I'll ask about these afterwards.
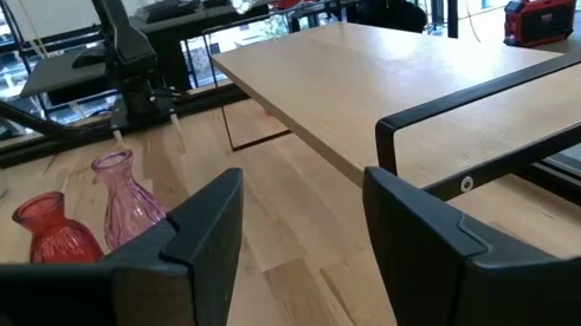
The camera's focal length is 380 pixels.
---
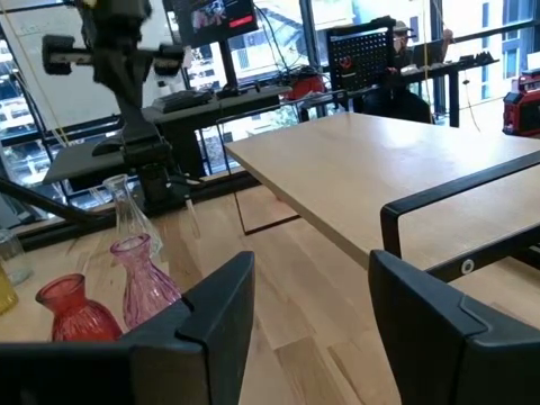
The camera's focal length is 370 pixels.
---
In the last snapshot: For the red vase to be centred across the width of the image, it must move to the right.
